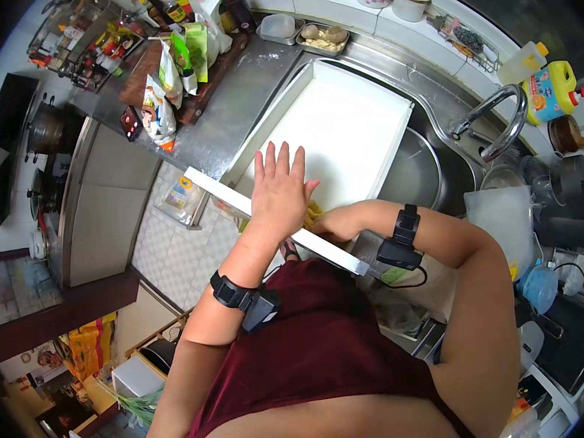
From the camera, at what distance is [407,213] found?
0.314 m

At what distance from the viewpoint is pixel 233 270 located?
0.938 ft

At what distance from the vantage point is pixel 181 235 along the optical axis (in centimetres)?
149.6

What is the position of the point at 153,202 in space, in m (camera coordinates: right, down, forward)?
(-1.094, -0.138, 1.530)

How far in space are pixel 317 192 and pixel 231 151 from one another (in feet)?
0.832

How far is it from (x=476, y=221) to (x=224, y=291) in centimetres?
51.3

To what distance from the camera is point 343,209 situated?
391 mm

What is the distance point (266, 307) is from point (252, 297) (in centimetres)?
2.6

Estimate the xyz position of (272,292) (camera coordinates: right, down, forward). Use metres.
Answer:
(-0.025, 0.095, 0.281)

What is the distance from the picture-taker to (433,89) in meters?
0.459

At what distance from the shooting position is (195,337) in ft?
0.871

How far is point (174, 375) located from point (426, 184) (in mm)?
747

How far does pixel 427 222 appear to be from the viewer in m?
0.293

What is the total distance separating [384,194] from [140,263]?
1938 mm

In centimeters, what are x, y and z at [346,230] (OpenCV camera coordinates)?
(9.4, 1.9, 37.9)

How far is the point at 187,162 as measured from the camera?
58.3 centimetres

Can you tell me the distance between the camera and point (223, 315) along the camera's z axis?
278mm
